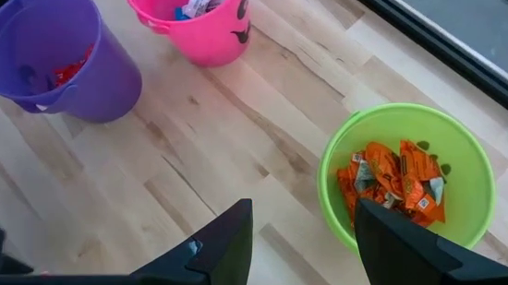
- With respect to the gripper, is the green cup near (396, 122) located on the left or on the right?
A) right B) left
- A)
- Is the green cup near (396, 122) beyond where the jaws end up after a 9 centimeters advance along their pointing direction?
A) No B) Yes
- B)
